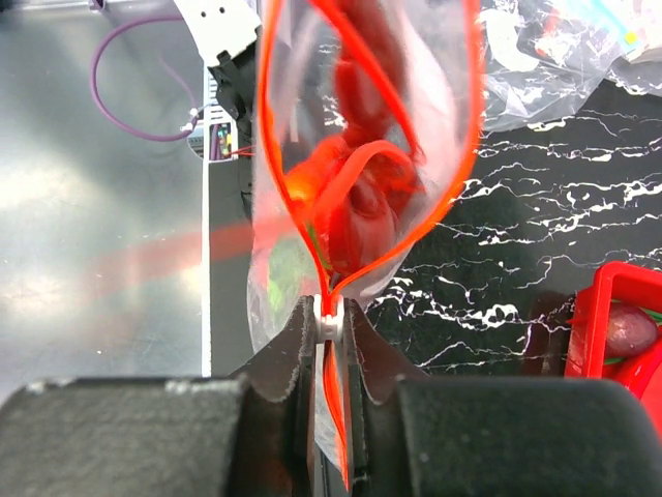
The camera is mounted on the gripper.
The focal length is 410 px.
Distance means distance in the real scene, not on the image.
The distance separating point (210, 292) and point (60, 103) is roughly 37.0 cm.
The z-distance from the camera to point (60, 103) is 57.6 cm.
Ranking point (139, 51) and point (415, 274) by depth, the farther comes out as point (139, 51).
Point (210, 292) is at a depth of 48.9 cm.
Looking through the camera, point (562, 116) is about 55.1 cm away.
